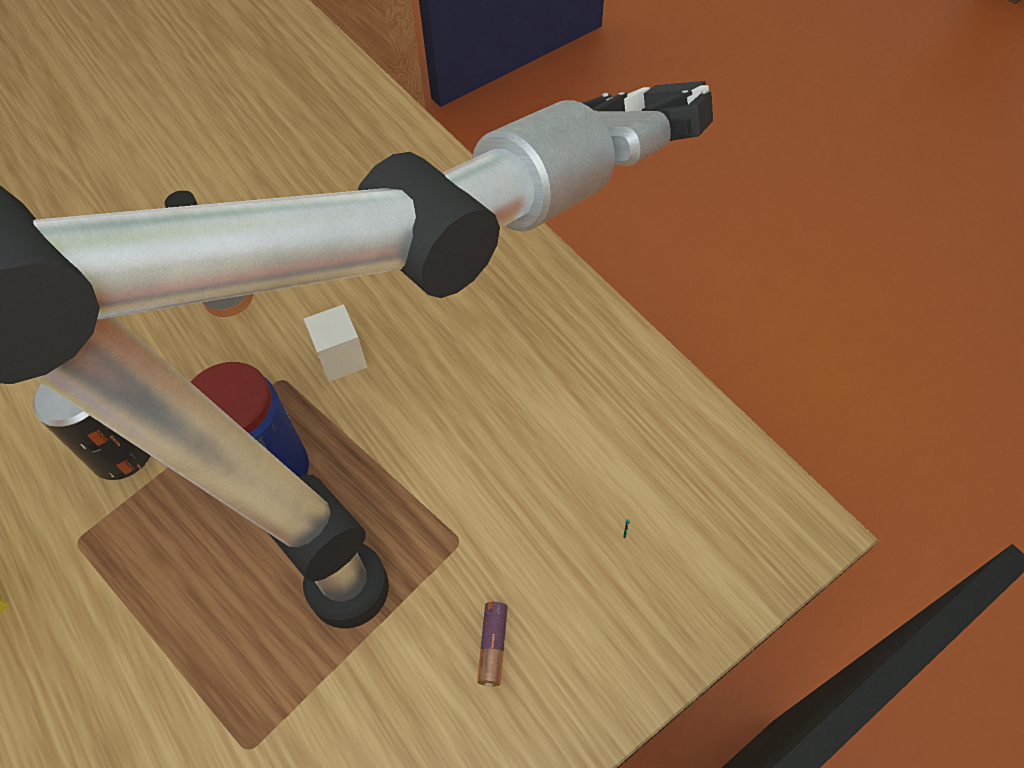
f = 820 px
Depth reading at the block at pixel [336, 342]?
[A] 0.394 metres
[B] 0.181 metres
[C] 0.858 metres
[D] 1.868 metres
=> C
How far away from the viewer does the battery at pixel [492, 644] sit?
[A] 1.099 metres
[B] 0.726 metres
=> B
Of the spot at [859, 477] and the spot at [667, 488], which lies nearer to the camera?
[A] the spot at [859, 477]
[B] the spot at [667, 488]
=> B
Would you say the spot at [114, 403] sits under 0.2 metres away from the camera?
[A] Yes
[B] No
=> B
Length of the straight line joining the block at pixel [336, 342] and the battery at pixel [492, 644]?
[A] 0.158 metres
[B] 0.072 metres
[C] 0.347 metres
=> C
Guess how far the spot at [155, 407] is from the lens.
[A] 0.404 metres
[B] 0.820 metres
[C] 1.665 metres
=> A
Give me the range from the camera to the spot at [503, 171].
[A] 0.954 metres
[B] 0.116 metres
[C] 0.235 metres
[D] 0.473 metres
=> D
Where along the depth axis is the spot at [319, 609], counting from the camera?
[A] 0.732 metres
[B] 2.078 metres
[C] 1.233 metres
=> A
